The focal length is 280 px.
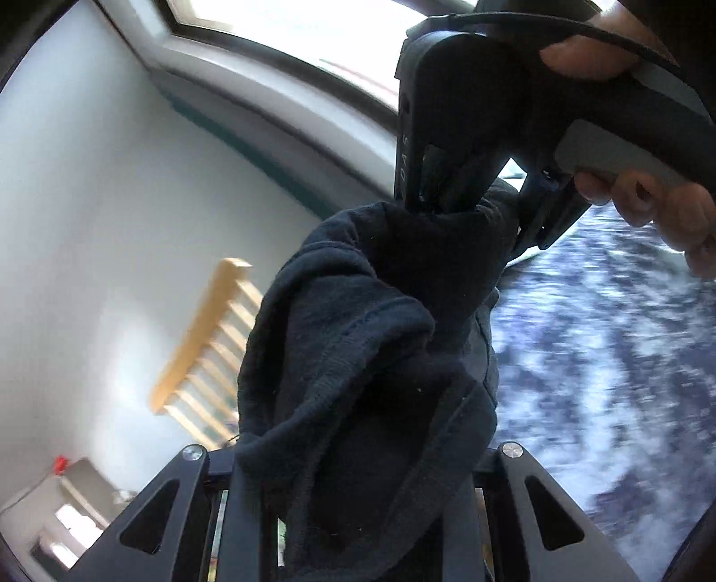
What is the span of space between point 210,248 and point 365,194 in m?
0.955

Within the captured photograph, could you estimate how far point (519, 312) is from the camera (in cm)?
40.8

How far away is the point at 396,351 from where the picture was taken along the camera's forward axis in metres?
0.068

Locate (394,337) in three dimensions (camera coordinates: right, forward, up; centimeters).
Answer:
(1.0, 6.7, -0.8)

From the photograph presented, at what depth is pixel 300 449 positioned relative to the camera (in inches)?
2.38

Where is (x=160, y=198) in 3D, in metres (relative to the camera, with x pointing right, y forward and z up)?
(-1.230, 1.342, 0.686)

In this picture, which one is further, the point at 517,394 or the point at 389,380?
the point at 517,394

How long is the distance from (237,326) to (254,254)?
1022 millimetres

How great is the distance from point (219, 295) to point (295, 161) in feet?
2.691

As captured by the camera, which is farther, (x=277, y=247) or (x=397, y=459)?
(x=277, y=247)

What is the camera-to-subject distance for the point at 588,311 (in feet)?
0.865

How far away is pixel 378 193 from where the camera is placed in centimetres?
104.7

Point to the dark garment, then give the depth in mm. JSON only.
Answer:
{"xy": [358, 349], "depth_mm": 66}

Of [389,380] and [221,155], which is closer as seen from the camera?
[389,380]

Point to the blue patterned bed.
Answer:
(604,381)

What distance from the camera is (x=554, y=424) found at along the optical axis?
0.217 metres

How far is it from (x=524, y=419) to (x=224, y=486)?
0.325 meters

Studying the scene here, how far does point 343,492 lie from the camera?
0.191ft

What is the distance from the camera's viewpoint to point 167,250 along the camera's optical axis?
1.381 meters
